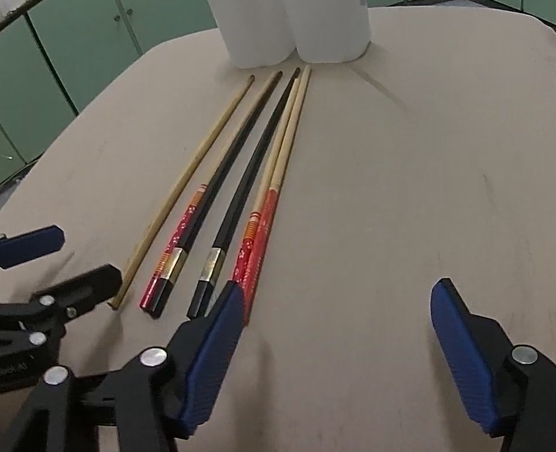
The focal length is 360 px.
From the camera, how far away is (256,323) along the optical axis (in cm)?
16.0

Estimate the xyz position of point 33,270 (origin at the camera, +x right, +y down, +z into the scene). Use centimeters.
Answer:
(-20.0, 4.0, 24.1)

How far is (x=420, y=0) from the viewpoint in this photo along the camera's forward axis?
1584 mm

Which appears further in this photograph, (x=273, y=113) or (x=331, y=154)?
(x=273, y=113)

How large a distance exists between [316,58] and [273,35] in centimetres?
4.9

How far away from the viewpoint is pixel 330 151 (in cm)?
22.0

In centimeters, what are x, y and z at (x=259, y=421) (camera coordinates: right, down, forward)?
(-1.0, 7.9, 13.0)

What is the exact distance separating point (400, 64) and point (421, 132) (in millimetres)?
101

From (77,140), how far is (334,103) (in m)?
0.30

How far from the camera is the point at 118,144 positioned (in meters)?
0.32

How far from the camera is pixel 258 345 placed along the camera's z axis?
0.500ft

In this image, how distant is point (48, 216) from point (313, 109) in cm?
25.5

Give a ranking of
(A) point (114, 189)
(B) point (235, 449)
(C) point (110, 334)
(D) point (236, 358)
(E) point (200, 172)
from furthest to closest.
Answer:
(A) point (114, 189) > (E) point (200, 172) > (C) point (110, 334) > (D) point (236, 358) > (B) point (235, 449)

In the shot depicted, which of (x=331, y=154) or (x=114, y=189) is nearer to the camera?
(x=331, y=154)

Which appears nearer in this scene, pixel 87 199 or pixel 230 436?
pixel 230 436

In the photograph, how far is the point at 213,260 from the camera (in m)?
0.18

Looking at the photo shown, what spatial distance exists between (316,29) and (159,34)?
4.795ft

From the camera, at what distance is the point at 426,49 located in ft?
0.91

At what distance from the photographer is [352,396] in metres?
0.13

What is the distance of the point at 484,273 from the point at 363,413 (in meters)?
0.08

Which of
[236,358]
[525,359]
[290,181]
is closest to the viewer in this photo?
[525,359]

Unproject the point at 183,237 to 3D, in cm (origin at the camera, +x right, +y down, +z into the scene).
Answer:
(-5.5, 0.7, 20.3)

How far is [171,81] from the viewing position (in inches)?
15.23
